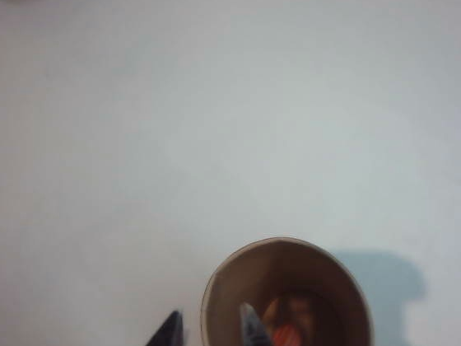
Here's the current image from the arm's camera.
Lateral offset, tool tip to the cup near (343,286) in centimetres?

5.2cm right

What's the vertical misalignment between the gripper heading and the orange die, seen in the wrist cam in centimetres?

13.6cm down

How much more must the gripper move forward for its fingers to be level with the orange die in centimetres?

8.2cm

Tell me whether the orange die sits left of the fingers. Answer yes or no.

No

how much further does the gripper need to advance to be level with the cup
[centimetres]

5.9cm

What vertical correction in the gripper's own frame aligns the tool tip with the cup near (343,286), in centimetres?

5.8cm down

